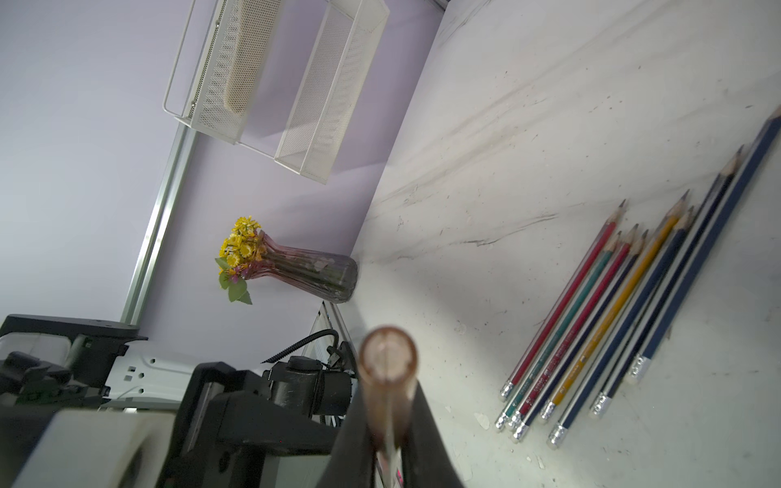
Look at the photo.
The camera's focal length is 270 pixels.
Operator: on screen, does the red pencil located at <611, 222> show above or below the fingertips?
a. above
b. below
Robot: a
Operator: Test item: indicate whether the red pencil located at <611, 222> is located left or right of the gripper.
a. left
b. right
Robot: b
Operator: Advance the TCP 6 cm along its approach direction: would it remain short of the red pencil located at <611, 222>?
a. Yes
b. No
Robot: a
